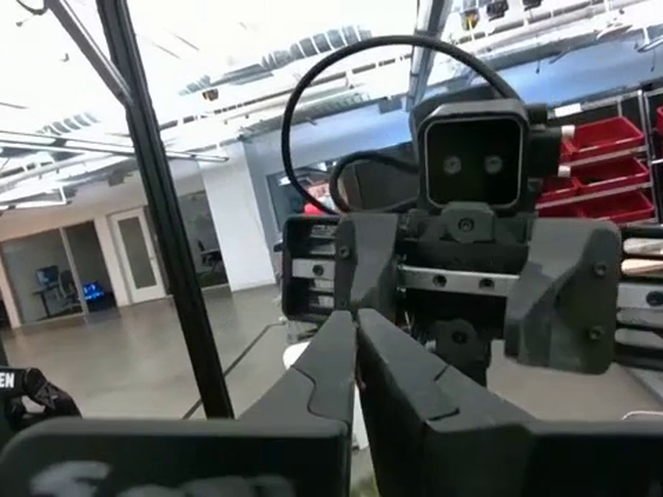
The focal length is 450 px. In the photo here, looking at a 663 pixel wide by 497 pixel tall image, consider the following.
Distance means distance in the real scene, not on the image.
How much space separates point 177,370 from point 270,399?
15.171ft

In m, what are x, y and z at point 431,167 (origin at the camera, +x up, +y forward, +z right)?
(0.041, 0.228, 0.050)

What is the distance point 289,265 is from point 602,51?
19.628ft

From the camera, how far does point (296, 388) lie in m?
0.07

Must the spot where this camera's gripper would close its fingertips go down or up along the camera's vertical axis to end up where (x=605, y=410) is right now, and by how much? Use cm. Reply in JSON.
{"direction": "down", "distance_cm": 87.4}

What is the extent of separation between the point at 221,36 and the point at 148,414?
3405 mm

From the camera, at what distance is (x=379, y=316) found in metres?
0.10

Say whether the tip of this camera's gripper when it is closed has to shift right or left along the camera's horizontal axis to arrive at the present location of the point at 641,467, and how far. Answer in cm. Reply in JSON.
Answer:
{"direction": "right", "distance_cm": 1.9}

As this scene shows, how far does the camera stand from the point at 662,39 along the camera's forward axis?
15.983 ft

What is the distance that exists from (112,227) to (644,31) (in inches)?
256.26

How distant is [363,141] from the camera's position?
5667 mm

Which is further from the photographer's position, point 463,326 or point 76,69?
point 76,69

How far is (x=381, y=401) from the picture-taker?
0.08m

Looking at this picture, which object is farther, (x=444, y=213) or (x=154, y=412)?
(x=154, y=412)

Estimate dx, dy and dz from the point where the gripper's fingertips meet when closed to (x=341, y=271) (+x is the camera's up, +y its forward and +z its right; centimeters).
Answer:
(0.8, 10.7, 0.0)

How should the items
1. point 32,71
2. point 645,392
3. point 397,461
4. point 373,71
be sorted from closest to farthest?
point 397,461 → point 645,392 → point 32,71 → point 373,71

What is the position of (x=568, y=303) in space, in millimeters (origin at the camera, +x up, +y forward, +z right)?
(-21, 178, 92)

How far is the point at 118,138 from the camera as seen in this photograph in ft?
15.54

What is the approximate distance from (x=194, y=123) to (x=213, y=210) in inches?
51.07

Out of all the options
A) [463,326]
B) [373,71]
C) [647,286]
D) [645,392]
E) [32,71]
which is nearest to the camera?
[647,286]

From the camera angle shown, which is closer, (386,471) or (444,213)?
(386,471)

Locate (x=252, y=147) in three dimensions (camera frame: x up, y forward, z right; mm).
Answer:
(1366, 5969, -1077)

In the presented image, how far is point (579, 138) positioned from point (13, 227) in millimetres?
6422

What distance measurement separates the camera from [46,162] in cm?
504.8

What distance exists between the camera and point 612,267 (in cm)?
17.3

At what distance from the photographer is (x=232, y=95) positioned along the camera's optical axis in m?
5.02

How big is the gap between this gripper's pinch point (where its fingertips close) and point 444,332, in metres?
0.12
